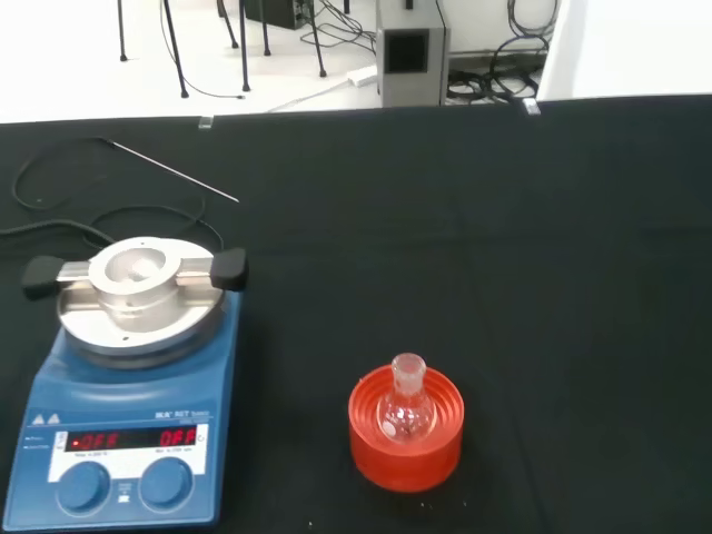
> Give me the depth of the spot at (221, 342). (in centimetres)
60 centimetres
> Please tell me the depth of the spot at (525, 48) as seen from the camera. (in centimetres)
272 centimetres
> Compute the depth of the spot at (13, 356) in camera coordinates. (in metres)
0.67 metres
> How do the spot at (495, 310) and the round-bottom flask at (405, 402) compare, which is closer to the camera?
the round-bottom flask at (405, 402)
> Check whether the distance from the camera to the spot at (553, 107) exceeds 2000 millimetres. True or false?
false
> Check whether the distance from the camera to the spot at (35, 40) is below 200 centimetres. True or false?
false
